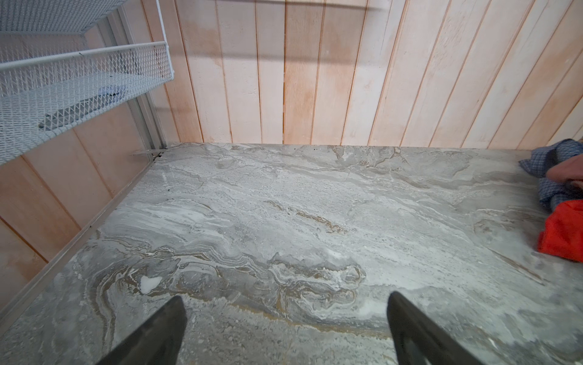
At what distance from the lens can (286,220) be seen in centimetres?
27.7

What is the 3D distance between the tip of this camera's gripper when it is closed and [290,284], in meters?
0.124

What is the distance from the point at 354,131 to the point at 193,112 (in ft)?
1.171

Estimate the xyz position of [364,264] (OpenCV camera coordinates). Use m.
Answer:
(0.089, 0.081, 0.231)

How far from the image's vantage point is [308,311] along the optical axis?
0.628ft

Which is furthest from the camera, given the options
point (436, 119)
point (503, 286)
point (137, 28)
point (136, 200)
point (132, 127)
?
point (436, 119)

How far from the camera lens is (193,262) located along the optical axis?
227 mm

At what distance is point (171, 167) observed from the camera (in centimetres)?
36.9

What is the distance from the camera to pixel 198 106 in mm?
435

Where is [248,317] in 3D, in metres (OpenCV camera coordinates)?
(-0.035, 0.111, 0.186)

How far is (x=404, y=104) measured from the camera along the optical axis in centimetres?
43.5

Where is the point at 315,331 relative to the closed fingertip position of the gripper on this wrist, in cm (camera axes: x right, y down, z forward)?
(2.6, 6.7, 8.5)

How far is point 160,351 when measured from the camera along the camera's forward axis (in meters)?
0.075

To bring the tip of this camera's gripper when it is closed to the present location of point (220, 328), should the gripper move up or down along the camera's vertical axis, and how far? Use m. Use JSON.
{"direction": "down", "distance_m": 0.065}

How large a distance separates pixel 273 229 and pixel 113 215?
21.9 cm

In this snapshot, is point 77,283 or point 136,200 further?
point 136,200

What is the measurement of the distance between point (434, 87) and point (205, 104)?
1.564 ft

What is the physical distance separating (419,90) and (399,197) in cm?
24.6

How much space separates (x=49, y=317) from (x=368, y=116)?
0.537 m

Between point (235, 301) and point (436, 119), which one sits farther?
point (436, 119)

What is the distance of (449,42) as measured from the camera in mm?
379

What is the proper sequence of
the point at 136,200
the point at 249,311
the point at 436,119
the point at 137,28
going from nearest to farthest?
1. the point at 249,311
2. the point at 136,200
3. the point at 137,28
4. the point at 436,119

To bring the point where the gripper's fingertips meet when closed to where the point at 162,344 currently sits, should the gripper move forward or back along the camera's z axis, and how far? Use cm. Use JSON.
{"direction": "back", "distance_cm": 1.9}

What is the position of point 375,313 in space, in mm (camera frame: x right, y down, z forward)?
(83, 111, 191)

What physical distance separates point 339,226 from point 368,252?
1.83 inches

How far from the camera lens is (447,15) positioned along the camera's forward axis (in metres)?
0.359

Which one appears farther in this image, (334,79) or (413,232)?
(334,79)
